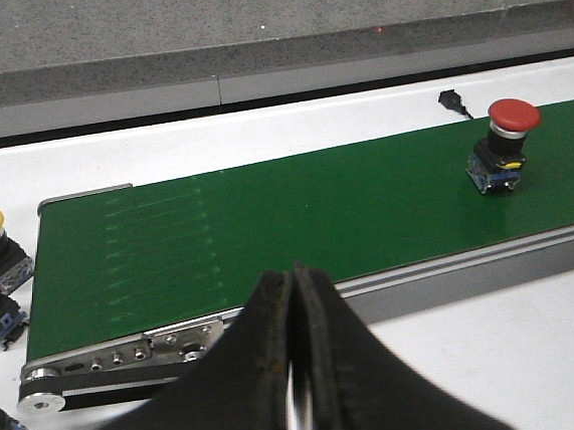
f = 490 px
Input: Who's closer to the camera, the point at (x=234, y=363) or the point at (x=332, y=206)? Answer in a sentence.
Output: Of the point at (x=234, y=363) and the point at (x=332, y=206), the lower depth value goes to the point at (x=234, y=363).
Input: Which sits further from the lens, the point at (x=339, y=277) or the point at (x=132, y=23)? Answer in a sentence.
Output: Between the point at (x=132, y=23) and the point at (x=339, y=277), the more distant from the lens is the point at (x=132, y=23).
Input: Estimate the distance between the camera and the point at (x=409, y=361). Use inches. Answer in a sentence.
Output: The distance from the camera to the point at (x=409, y=361) is 15.7 in.
